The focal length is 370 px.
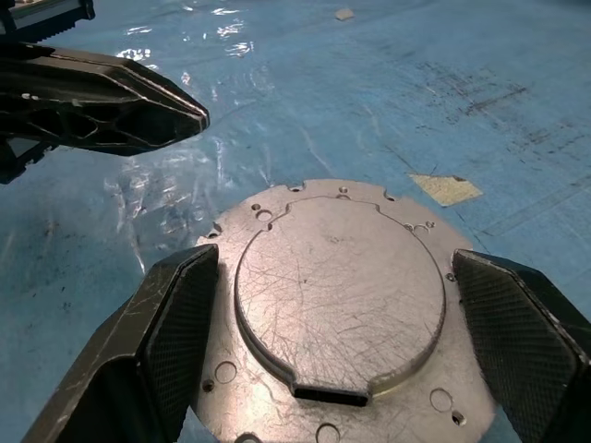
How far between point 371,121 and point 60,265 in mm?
194

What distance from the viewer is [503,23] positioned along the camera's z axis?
1.073 feet

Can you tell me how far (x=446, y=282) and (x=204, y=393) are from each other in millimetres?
67

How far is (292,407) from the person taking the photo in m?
0.075

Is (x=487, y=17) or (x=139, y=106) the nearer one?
(x=139, y=106)

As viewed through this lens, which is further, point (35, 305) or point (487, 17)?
point (487, 17)

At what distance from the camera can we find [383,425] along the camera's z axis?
74mm

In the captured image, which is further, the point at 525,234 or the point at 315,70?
the point at 315,70

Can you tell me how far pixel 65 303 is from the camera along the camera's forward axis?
0.157 m

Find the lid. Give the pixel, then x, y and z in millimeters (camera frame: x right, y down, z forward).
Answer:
[337, 299], at (11, 19, 89)

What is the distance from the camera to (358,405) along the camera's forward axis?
2.97 inches

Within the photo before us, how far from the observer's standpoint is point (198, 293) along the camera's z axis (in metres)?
0.083

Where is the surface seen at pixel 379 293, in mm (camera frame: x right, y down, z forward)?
(22, 17, 90)

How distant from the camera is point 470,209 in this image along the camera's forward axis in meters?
0.179

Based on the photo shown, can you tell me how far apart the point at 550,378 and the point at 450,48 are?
1.008ft

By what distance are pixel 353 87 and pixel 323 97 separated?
2.5cm

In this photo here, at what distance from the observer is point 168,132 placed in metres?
0.117

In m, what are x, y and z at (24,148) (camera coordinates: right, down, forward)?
(-0.099, -0.028, 0.133)
